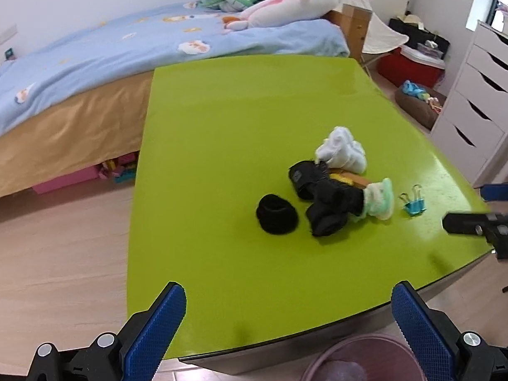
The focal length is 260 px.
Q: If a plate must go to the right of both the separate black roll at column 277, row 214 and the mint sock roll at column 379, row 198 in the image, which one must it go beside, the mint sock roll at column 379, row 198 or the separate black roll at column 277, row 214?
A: the mint sock roll
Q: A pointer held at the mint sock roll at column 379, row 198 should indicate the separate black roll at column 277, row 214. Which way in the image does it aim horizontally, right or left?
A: left
